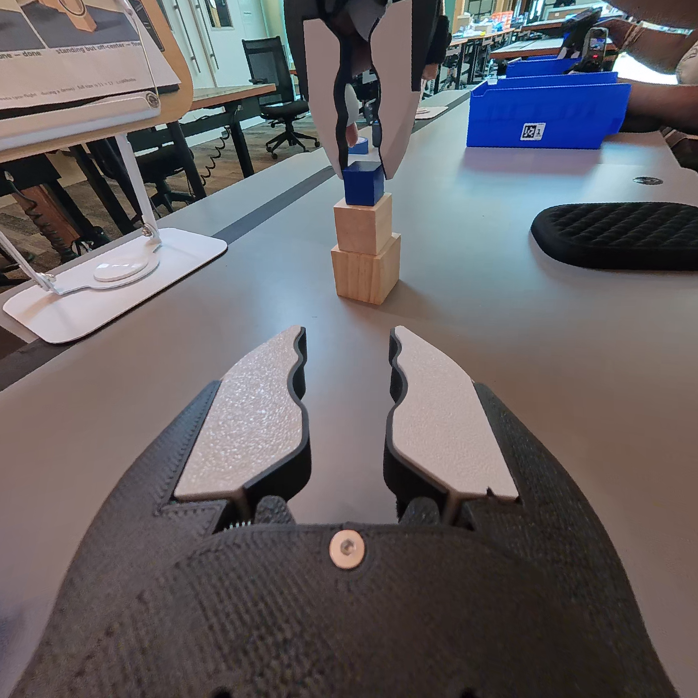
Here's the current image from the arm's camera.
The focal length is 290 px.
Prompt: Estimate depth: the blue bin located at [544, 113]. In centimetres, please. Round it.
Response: I'd say 59cm.

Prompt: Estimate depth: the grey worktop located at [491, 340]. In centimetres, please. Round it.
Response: I'd say 25cm.

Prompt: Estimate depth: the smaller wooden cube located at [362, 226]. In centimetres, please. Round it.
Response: I'd say 24cm.

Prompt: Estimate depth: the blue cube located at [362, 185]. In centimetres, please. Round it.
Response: I'd say 23cm.

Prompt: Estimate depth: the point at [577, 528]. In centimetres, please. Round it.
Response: I'd say 6cm.

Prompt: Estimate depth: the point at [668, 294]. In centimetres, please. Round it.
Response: I'd say 27cm.

